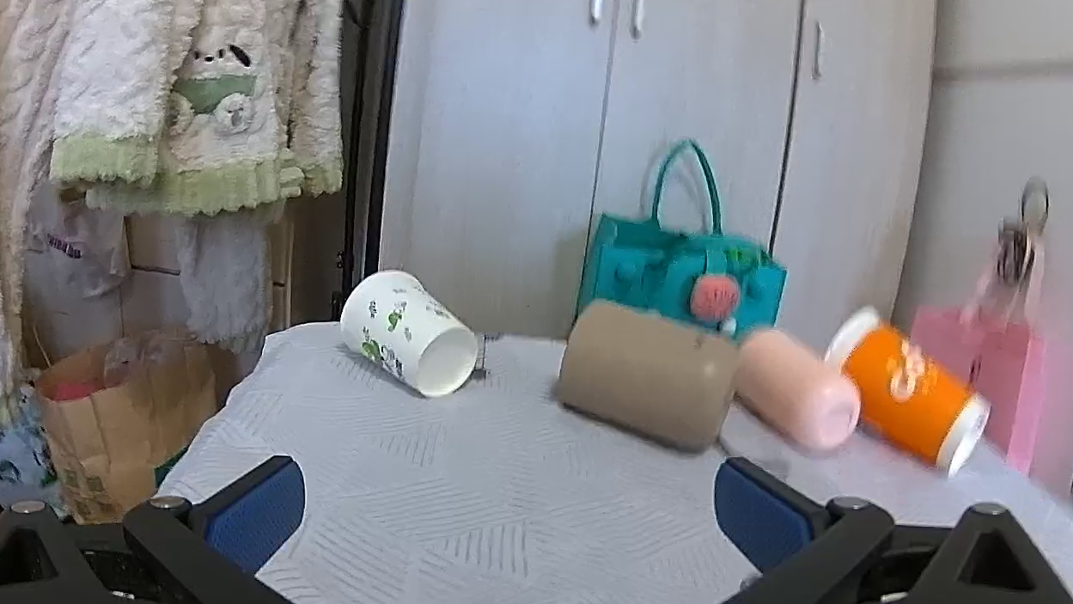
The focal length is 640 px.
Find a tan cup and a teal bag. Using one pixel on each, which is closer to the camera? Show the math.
Tan cup: pixel (645, 374), depth ≈ 38.8 cm
Teal bag: pixel (640, 265), depth ≈ 88.9 cm
Comparison: 38.8 < 88.9
Answer: tan cup
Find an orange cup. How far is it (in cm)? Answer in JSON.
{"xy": [917, 405], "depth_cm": 40.5}
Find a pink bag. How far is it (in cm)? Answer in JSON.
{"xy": [989, 346], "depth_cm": 83.0}
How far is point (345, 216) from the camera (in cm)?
129.4
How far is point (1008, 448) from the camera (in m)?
0.737
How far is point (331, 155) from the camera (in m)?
0.936
